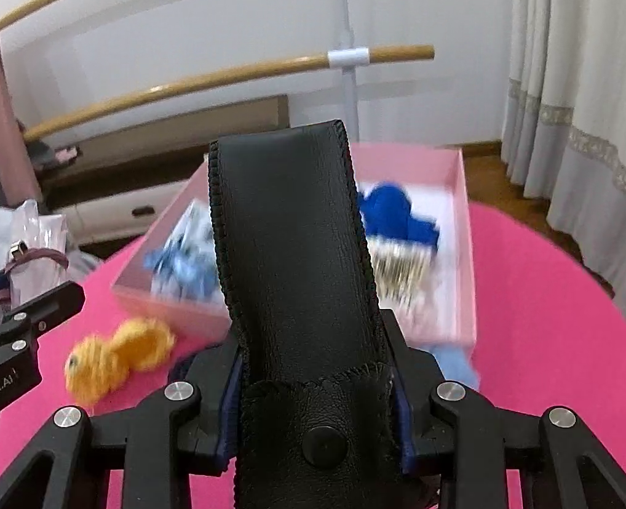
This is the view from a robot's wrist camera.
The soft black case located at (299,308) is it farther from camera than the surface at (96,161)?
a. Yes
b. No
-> b. No
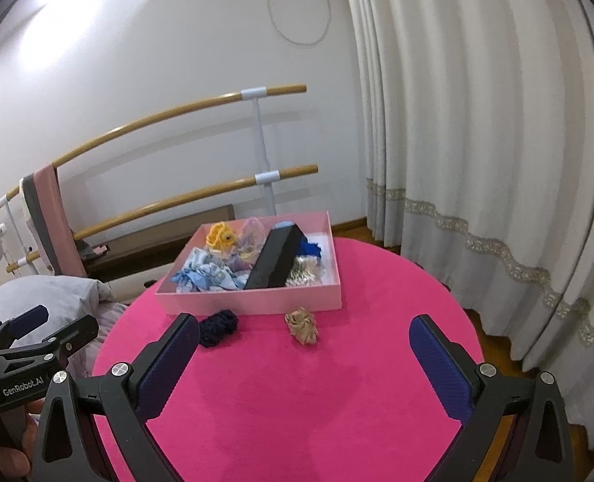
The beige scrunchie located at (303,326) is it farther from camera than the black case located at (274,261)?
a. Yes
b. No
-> b. No
